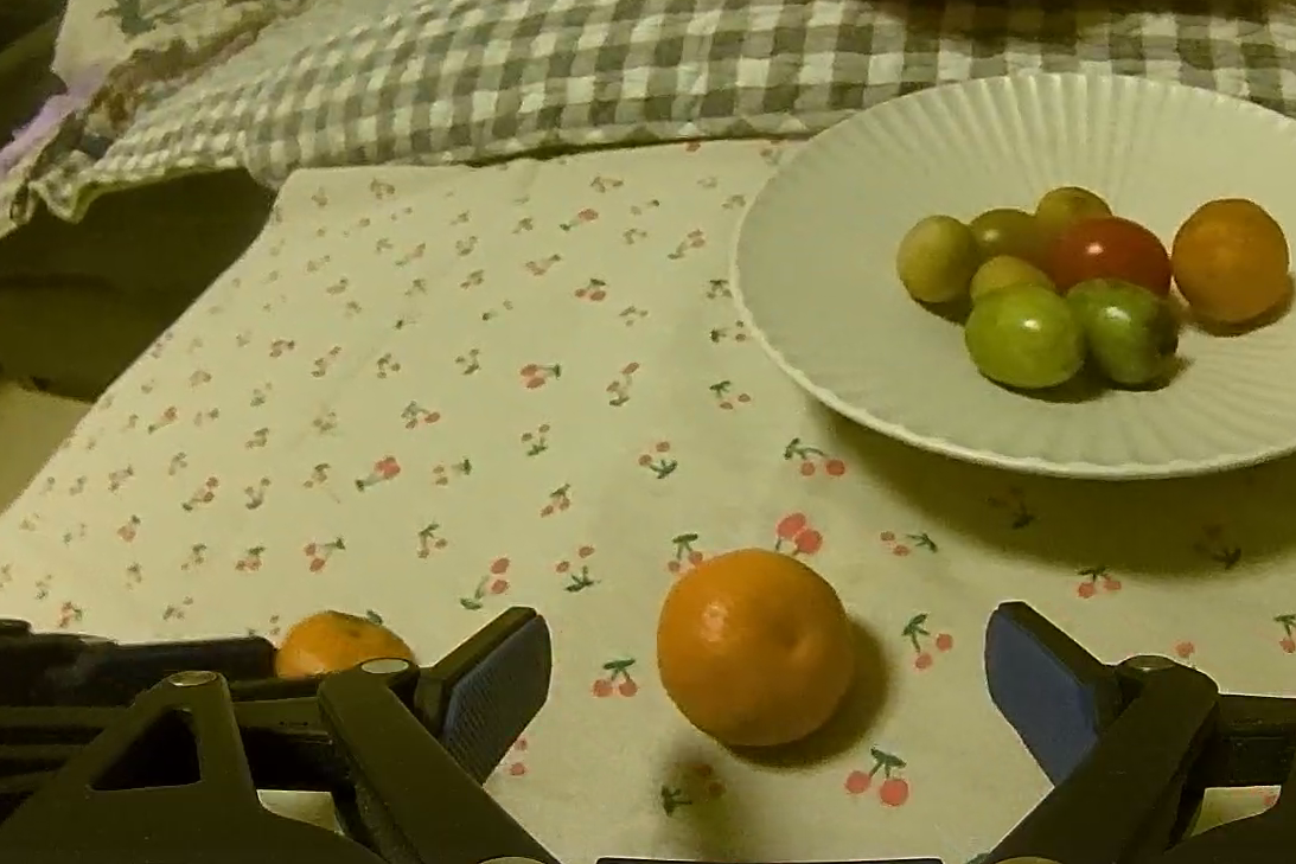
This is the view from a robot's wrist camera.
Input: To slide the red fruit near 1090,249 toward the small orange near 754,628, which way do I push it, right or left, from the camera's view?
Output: left
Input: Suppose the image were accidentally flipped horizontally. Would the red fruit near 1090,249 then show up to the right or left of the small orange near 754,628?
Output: left
